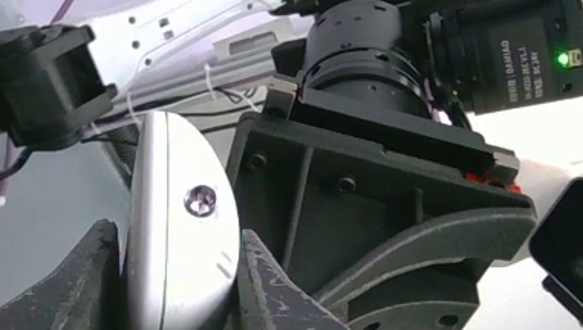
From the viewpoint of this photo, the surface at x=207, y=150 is 11.8 centimetres away.
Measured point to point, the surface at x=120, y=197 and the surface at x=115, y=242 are 83.0 centimetres apart.
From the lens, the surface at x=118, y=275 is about 12.1 centimetres away.
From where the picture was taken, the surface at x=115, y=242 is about 12.8 centimetres away.
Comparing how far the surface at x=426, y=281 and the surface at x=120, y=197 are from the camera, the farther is the surface at x=120, y=197.
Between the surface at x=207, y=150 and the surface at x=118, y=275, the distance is 2.9 centimetres.
